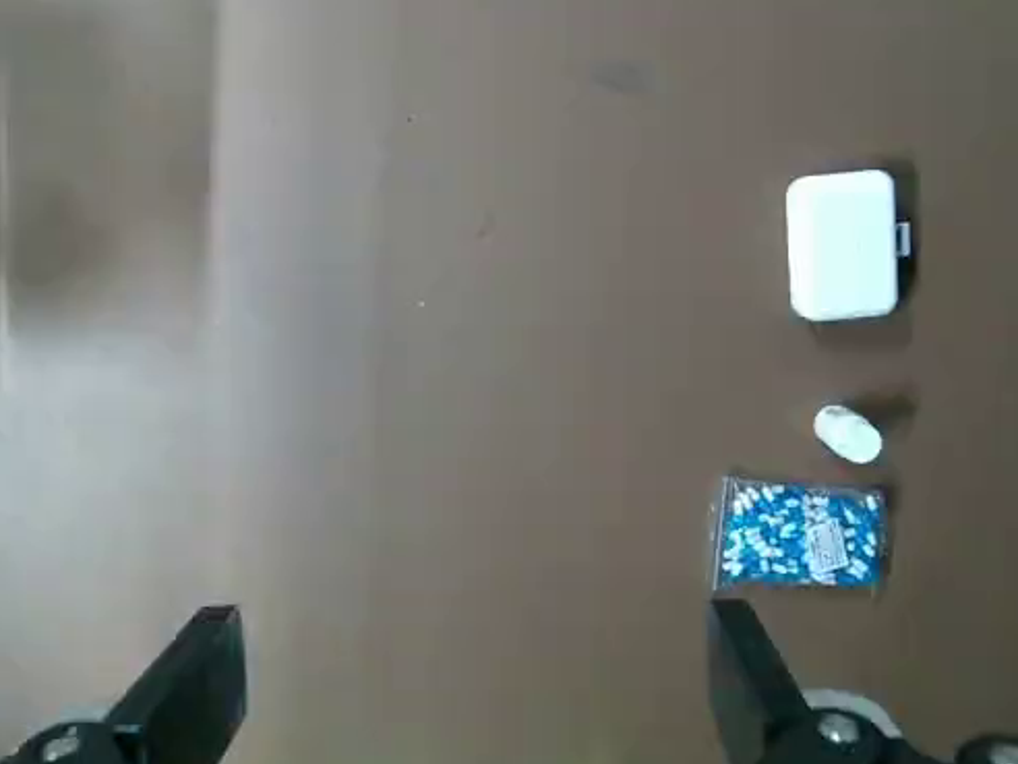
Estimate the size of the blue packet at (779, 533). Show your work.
Physical size ~ 13.7 cm
Opposite edges: (719, 533), (886, 533)
Apparent size = 886 - 719 = 167 px
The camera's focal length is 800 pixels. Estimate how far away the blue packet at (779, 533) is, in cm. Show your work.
Distance from the camera = focal length * physical size / apparent size = 800 * 13.7 / 167 = 65.6 cm
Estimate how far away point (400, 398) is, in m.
0.64
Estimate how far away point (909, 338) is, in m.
0.63
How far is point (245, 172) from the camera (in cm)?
61.6
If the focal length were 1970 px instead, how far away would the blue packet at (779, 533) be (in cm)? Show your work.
Distance from the camera = focal length * physical size / apparent size = 1970 * 13.7 / 167 = 161.6 cm
